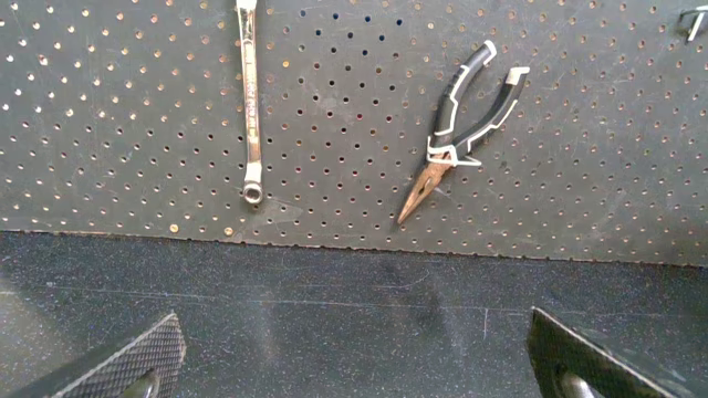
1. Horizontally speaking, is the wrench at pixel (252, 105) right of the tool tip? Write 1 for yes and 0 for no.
0
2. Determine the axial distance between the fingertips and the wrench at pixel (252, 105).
about 0.228 metres
